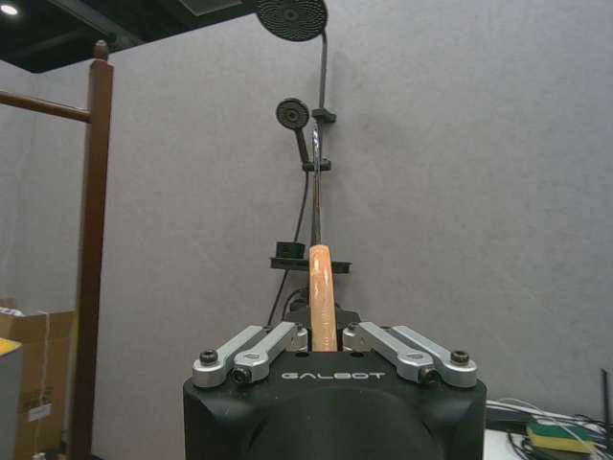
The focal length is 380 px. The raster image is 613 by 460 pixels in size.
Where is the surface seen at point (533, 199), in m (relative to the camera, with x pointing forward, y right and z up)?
(1.111, 0.687, 0.099)

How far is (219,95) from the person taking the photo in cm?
167.5

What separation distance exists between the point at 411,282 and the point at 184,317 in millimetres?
1014

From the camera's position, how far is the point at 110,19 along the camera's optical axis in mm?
3889

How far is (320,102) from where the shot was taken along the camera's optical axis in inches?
54.24

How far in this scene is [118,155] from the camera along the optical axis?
1.958 m

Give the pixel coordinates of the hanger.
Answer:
(320, 297)

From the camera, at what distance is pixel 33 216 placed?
2.432 metres

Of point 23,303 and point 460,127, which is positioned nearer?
point 460,127

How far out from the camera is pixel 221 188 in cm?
163.1

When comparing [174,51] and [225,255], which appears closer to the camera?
[225,255]

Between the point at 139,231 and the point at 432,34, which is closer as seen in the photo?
the point at 432,34

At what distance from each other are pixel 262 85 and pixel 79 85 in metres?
1.505

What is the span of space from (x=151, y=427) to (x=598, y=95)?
212.1cm

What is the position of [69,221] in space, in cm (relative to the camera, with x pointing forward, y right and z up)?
(230.4, -144.3, 7.0)

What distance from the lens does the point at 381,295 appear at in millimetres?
1295

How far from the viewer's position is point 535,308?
109.1 cm

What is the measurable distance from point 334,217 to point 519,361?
74.2cm
